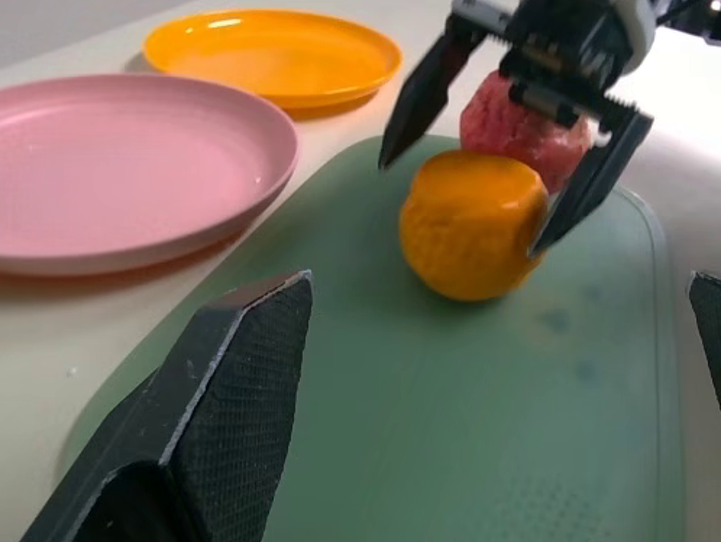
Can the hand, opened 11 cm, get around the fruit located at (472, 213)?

Yes

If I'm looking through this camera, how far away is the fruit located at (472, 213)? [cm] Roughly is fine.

23 cm

